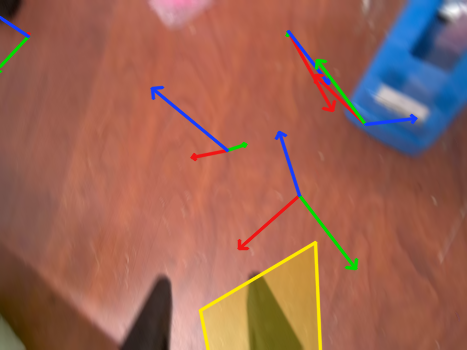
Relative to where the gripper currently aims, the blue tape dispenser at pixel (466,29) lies 0.13m to the right and 0.07m up.
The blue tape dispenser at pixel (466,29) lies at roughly 0.14m from the camera.
